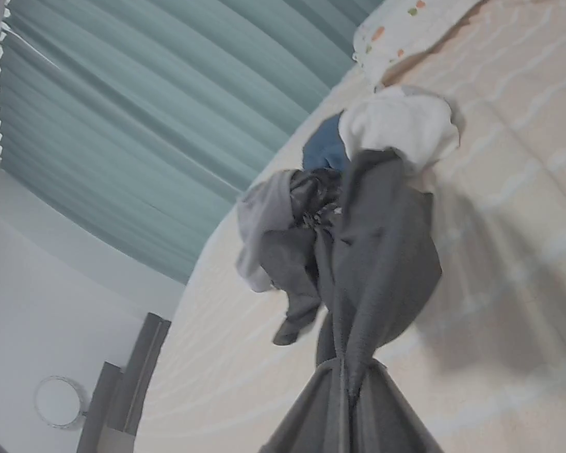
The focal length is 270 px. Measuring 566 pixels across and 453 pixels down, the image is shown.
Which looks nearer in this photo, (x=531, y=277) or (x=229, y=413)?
(x=531, y=277)

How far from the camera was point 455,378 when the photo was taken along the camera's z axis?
0.15 metres

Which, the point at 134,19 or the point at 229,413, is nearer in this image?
the point at 229,413

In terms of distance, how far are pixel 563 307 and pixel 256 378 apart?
42.0cm

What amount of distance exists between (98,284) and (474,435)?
3240 mm

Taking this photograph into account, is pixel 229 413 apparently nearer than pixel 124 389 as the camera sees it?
Yes

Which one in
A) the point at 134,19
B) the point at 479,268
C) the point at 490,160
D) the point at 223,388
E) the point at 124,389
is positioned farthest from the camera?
the point at 124,389

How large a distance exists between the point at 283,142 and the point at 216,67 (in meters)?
0.61

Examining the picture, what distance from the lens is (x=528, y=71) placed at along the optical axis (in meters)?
0.20

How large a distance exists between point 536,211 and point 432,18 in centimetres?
51.0

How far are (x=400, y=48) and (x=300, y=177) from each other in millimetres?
366

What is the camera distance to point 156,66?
4.828ft

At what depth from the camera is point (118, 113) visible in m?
1.73

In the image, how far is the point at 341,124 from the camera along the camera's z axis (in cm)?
32.2

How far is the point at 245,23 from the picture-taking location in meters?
1.24

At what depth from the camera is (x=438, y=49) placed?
0.43 metres

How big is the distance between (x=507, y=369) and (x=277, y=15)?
1620mm

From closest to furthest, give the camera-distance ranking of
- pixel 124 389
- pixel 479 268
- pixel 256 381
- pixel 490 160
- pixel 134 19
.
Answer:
pixel 479 268 → pixel 490 160 → pixel 256 381 → pixel 134 19 → pixel 124 389

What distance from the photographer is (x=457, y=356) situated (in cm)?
15.8

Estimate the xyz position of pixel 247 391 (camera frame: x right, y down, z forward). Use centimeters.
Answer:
(-6.9, 27.3, 41.2)

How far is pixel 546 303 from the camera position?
4.55 inches

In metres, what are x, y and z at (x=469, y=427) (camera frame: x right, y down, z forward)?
(0.115, 0.136, 0.122)

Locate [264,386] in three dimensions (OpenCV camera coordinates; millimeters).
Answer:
(-36, 241, 376)
